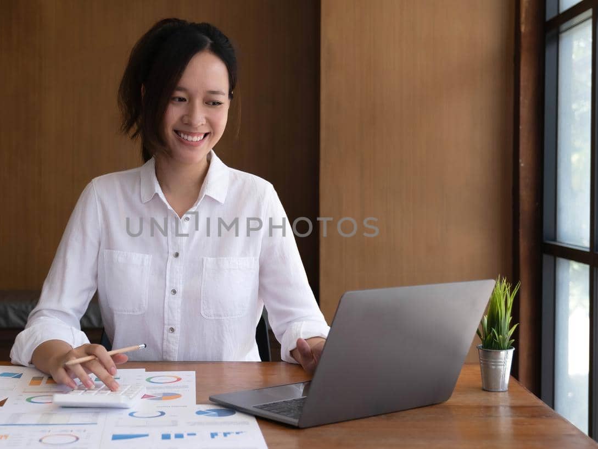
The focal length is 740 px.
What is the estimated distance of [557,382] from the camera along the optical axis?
2.98 m

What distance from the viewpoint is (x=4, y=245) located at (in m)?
3.83

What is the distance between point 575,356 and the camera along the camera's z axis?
2791 mm

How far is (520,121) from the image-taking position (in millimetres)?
3145

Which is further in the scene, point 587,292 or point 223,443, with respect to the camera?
point 587,292

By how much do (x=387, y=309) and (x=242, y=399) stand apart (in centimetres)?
30

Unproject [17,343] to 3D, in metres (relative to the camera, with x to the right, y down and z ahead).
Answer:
(-0.58, 0.25, 1.50)

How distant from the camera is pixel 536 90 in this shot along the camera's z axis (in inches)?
124

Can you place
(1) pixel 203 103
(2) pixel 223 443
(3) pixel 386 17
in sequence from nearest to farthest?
(2) pixel 223 443
(1) pixel 203 103
(3) pixel 386 17

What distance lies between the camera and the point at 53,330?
5.05ft

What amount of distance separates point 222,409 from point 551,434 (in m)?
0.51

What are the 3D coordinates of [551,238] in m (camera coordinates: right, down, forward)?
(1.03, 0.06, 3.11)

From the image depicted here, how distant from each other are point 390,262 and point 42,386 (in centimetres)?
218

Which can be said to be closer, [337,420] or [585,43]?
[337,420]

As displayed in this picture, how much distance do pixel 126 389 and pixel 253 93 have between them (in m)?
2.80

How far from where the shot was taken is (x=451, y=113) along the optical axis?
3279mm

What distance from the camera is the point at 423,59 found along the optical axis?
3.27 m

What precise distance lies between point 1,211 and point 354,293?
3186 mm

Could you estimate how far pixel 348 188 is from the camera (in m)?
3.33

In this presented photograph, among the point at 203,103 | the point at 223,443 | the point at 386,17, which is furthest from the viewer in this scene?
the point at 386,17

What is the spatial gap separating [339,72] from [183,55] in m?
1.63

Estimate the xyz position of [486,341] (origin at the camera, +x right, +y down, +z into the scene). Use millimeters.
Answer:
(352, 220, 1419)

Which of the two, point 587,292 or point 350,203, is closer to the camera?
point 587,292
